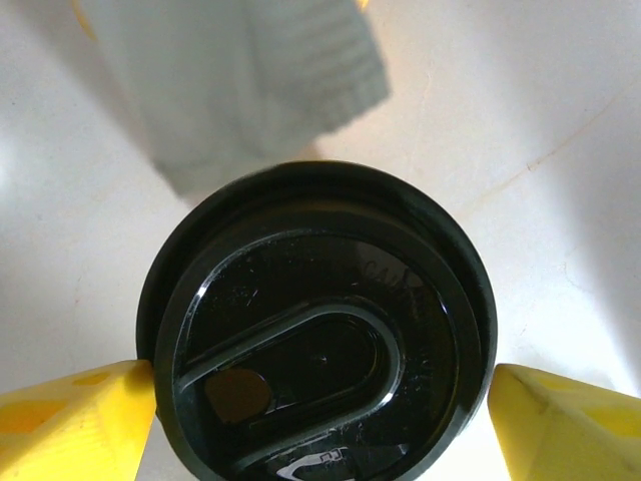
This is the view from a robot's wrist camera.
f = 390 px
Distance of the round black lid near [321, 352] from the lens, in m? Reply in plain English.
The round black lid near [321, 352] appears at a camera distance of 0.093 metres.
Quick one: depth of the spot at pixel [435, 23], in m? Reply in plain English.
Looking through the camera, the spot at pixel [435, 23] is about 0.188 metres away.
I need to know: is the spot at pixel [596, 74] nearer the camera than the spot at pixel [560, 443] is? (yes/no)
no
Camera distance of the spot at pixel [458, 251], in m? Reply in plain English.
In this image, the depth of the spot at pixel [458, 251] is roughly 0.093 metres.
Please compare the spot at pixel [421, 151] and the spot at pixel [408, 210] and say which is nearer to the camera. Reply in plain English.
In the comparison between the spot at pixel [421, 151] and the spot at pixel [408, 210], the closer to the camera is the spot at pixel [408, 210].
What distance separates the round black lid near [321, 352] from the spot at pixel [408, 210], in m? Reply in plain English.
A string stretched from the round black lid near [321, 352] to the spot at pixel [408, 210] would measure 0.039 metres.
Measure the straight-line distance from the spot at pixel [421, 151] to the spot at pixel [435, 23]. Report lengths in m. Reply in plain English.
The direct distance between the spot at pixel [421, 151] and the spot at pixel [435, 23] works out to 0.061 metres.
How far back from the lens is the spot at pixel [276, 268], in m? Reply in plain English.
The spot at pixel [276, 268] has a depth from the camera of 0.087 metres.
